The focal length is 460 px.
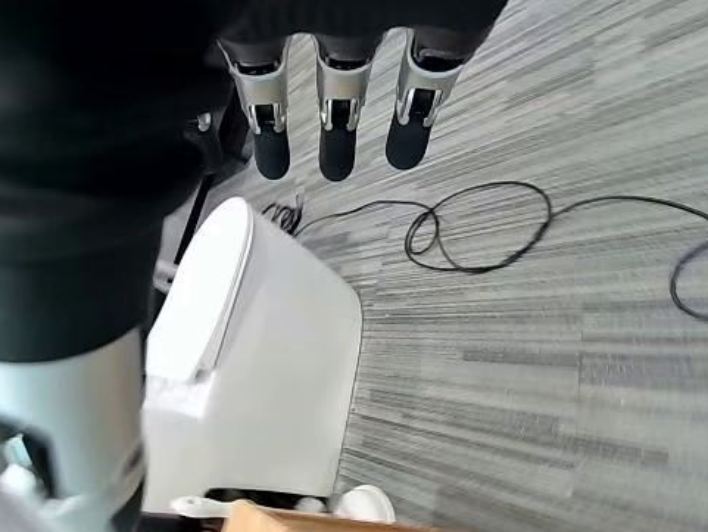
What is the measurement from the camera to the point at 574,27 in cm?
95.0

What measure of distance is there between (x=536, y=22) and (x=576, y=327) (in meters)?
0.656

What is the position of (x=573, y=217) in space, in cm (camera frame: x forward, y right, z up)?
(80.8, 34.8, 7.7)

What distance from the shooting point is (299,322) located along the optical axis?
90.6 centimetres

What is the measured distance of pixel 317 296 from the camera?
96.4 centimetres

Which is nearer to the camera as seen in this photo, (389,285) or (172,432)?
(172,432)

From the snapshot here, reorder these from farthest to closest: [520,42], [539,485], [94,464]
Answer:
1. [520,42]
2. [539,485]
3. [94,464]

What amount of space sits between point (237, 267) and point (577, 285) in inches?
21.56

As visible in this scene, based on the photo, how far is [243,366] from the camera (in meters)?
0.779

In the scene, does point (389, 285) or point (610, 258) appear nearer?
point (610, 258)

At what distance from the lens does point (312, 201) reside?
58.56 inches

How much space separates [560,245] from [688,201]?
0.169 metres

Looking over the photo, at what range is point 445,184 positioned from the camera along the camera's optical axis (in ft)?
3.463

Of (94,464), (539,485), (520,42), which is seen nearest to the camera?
(94,464)

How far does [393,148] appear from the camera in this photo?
19.5 cm

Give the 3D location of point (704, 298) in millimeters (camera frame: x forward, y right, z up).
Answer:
(640, 430, -42)

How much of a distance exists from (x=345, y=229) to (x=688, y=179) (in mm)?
753

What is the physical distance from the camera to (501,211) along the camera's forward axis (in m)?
0.916

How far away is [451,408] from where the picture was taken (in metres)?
0.835

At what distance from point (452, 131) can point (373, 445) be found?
27.77 inches

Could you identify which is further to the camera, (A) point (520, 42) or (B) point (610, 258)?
(A) point (520, 42)

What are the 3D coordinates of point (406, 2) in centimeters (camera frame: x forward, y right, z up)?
(6.6, 0.7, 3.5)

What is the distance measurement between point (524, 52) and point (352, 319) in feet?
2.150
